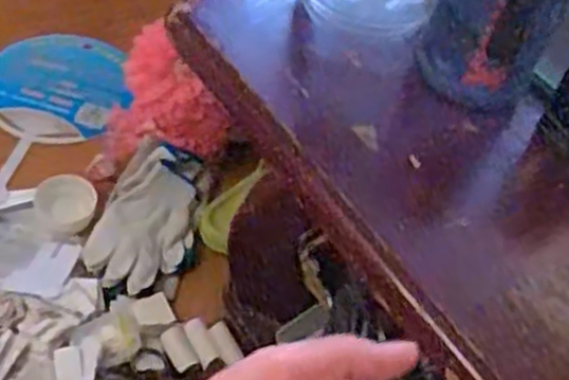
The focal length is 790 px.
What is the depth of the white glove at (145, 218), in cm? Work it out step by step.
Edges: (180, 151), (107, 292)
Real size ≈ 22.4 cm
Apparent size = √((180 - 107)² + (292 - 151)²) = 159 px
Distance = focal length · real size / apparent size = 790 · 22.4 / 159 = 111.3 cm
